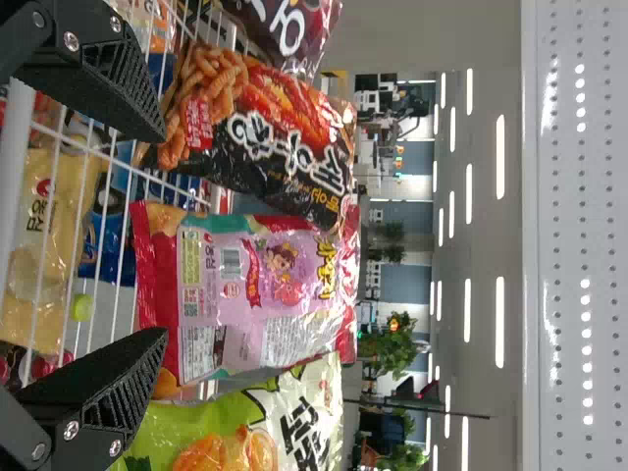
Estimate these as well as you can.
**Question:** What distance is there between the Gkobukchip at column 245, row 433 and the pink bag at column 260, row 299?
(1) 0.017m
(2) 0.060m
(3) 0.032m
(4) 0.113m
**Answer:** 4

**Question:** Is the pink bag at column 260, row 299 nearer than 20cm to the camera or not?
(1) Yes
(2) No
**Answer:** 2

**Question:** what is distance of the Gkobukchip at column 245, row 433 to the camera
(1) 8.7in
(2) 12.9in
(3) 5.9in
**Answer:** 2

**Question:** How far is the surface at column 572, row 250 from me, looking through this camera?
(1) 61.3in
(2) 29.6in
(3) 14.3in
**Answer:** 3

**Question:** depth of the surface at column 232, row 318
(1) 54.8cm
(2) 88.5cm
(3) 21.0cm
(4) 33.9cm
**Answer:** 4

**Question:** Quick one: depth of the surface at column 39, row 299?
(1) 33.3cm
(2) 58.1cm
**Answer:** 1

